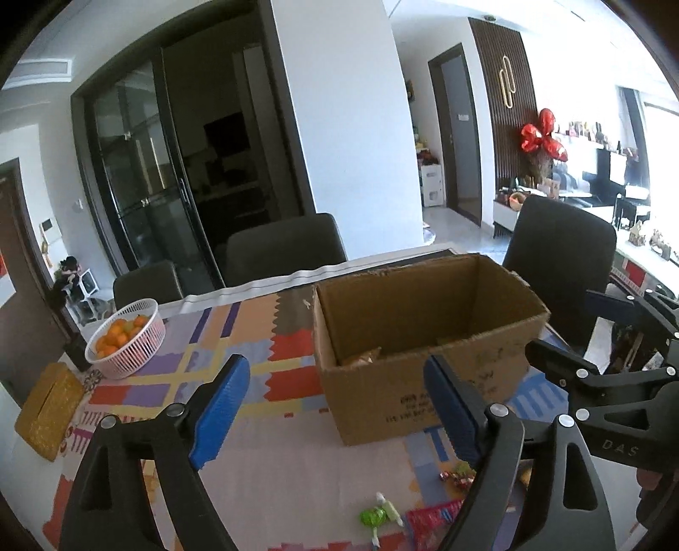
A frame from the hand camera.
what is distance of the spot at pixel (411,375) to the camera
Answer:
204 millimeters, roughly.
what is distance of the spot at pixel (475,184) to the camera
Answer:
2856 millimeters, roughly.
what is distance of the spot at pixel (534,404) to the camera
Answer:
250 millimeters, roughly.
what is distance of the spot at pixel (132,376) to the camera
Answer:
433 millimeters, roughly.
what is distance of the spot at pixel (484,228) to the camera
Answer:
2464 millimeters, roughly.
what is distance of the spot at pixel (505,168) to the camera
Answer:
1945 millimeters, roughly.
